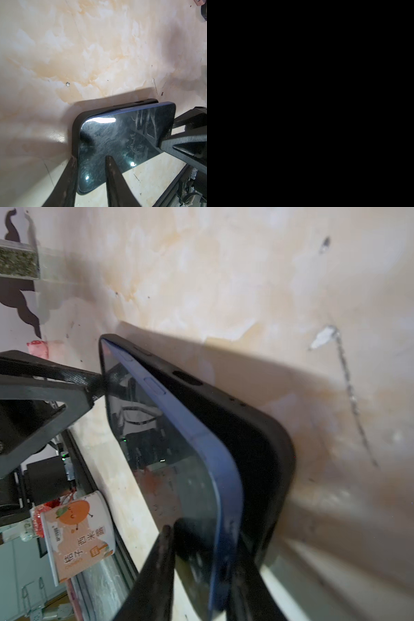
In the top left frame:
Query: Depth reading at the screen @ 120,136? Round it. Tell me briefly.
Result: 5 inches, roughly.
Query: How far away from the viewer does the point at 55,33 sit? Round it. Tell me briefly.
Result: Around 3 inches.
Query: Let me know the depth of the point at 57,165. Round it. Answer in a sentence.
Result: It's 4 inches away.
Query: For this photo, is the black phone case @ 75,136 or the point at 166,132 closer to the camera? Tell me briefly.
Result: the black phone case @ 75,136
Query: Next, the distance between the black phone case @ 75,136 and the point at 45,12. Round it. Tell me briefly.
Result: 3 inches or so.
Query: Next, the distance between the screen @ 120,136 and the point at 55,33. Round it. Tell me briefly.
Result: Looks like 4 inches.
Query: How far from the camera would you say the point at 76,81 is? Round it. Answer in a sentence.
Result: I'd estimate 4 inches.
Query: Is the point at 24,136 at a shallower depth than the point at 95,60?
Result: Yes.
